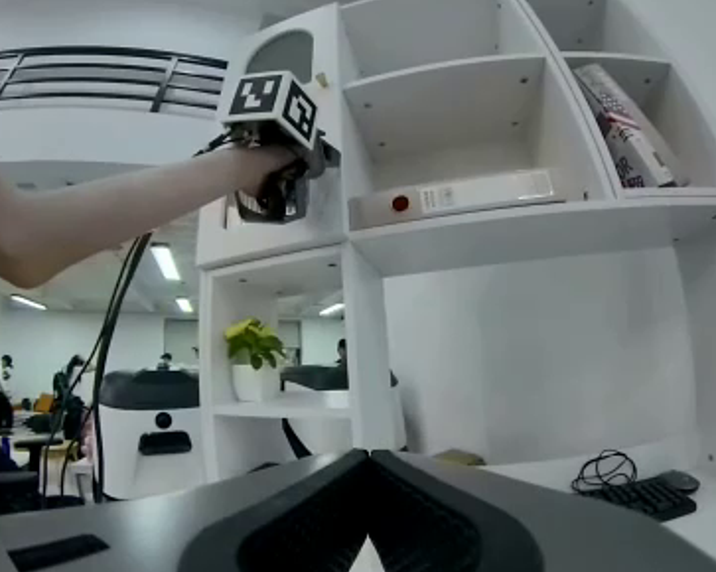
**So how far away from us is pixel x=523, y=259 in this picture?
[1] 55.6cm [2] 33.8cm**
1

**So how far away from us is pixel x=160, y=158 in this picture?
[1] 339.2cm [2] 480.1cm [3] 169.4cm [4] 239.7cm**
3

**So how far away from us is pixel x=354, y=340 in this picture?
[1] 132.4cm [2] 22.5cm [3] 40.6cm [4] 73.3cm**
3

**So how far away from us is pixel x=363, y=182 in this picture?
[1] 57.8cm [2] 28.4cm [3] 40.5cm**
1

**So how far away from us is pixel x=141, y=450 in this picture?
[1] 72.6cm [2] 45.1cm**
1

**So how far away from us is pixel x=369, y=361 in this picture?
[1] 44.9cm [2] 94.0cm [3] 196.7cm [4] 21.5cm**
1

